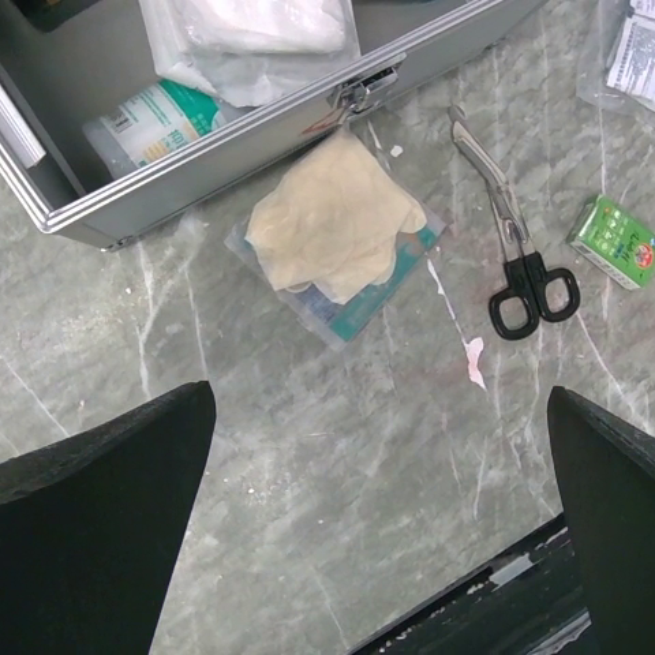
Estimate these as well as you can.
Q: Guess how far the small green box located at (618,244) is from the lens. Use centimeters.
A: About 36.5 cm
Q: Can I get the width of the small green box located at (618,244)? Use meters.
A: About 0.038 m
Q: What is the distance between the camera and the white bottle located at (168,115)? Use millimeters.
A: About 257 mm
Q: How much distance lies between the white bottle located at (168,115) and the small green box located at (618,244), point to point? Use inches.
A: About 10.4 in
